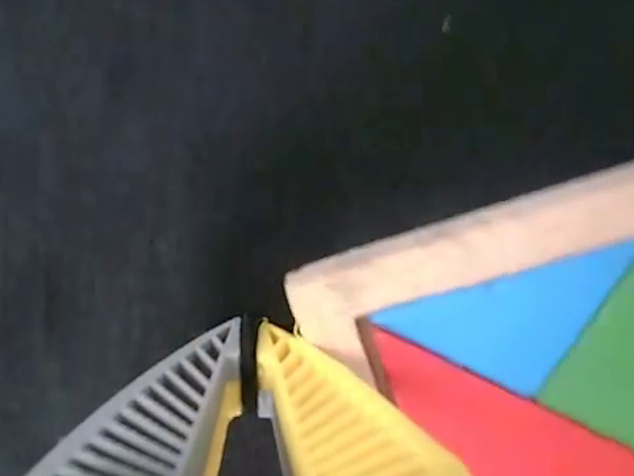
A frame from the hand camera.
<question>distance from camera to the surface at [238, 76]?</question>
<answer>About 10.3 centimeters.</answer>
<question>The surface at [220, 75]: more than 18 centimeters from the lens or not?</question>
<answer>No</answer>
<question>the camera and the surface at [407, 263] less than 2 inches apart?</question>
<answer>No</answer>
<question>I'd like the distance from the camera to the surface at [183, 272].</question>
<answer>Approximately 11.4 centimeters.</answer>
